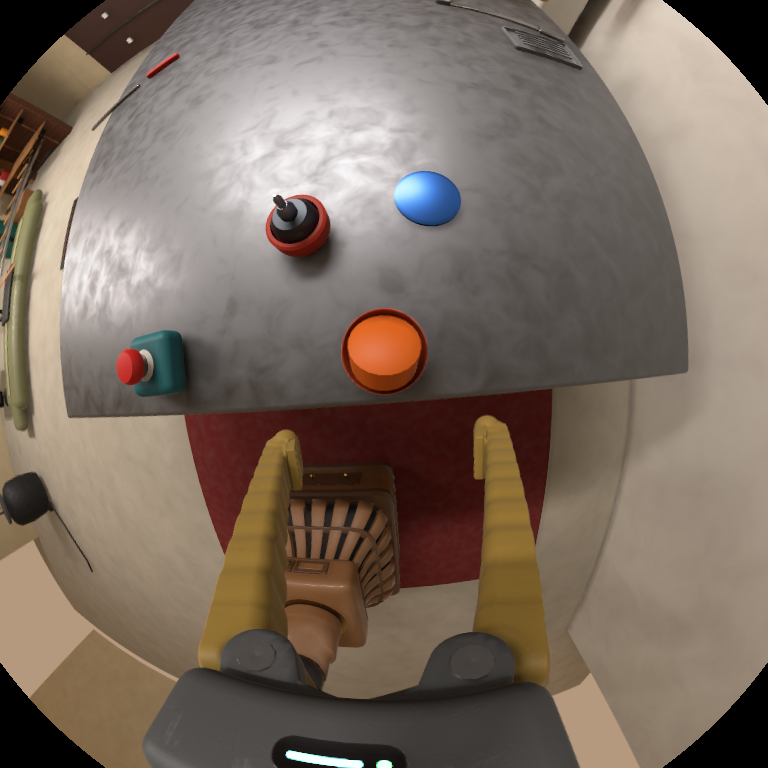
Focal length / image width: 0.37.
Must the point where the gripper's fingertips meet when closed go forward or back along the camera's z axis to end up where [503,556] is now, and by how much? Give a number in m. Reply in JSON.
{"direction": "back", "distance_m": 0.155}

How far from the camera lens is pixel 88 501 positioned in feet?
4.850

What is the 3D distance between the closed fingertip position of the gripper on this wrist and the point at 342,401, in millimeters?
207

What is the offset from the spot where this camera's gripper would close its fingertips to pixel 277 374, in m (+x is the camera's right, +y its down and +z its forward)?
(-0.167, -0.067, 0.193)

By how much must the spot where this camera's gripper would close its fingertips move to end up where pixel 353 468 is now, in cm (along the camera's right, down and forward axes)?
(-13.6, 32.0, 98.9)

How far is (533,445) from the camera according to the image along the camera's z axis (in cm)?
127.9

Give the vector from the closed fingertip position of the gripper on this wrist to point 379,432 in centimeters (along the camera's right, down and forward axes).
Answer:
(-2.3, 16.9, 106.1)

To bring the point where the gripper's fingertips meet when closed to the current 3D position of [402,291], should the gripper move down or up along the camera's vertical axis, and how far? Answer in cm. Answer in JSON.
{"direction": "up", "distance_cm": 18.7}

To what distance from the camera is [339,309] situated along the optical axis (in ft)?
1.336

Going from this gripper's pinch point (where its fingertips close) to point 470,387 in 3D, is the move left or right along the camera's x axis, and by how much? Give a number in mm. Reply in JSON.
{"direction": "right", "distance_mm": 128}

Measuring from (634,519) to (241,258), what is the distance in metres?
2.152

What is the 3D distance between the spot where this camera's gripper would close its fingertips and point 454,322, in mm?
249

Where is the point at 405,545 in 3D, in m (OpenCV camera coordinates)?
(0.115, 0.864, 1.361)

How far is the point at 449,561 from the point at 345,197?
168.5 cm

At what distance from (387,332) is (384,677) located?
2.949 m

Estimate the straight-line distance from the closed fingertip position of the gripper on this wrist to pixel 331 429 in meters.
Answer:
1.105

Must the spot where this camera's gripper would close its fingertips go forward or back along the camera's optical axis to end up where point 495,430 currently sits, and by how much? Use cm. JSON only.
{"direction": "back", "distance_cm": 3.2}

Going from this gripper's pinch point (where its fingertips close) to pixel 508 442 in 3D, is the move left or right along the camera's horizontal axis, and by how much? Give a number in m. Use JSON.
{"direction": "right", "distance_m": 0.078}

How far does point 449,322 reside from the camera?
40.5 cm

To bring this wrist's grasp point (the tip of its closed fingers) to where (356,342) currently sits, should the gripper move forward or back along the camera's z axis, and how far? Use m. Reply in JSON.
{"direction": "forward", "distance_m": 0.109}
